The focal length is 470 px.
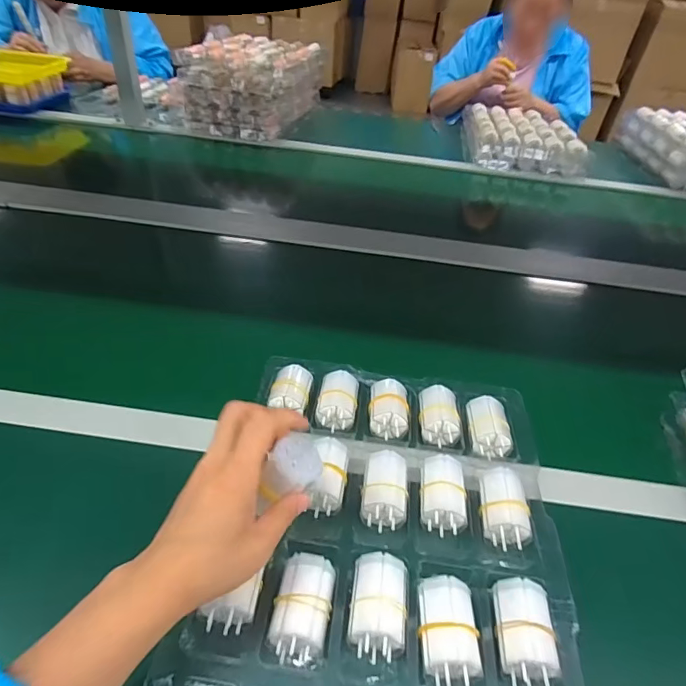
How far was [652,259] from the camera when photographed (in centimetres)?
116.4

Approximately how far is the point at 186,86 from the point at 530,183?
82.9 cm

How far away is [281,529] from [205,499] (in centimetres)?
6.1

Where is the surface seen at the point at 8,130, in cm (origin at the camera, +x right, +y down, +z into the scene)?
(-78.9, -50.1, 111.3)

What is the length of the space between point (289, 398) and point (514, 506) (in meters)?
0.220

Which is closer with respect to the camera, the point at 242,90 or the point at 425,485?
the point at 425,485

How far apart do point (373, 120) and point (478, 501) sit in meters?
1.367

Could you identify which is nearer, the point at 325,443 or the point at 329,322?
the point at 325,443

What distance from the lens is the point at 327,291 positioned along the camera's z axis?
67.0 centimetres

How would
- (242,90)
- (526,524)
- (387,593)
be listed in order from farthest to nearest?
(242,90), (526,524), (387,593)

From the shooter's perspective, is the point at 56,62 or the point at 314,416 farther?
the point at 56,62

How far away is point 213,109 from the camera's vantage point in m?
1.091

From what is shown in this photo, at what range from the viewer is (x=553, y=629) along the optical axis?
325 millimetres

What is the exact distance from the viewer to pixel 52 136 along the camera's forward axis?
1150mm

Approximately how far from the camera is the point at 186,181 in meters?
1.205

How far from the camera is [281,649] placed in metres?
0.305

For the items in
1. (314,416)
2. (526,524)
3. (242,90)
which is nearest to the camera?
(526,524)

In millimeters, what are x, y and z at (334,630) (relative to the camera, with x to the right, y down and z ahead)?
(-6, 194, 319)

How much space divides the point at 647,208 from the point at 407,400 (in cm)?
96.9

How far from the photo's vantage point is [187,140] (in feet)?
3.725

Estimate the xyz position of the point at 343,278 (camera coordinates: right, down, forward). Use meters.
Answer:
(0.000, -0.093, 0.678)

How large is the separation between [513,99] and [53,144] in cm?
121.8

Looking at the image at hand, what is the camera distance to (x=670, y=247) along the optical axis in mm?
1139
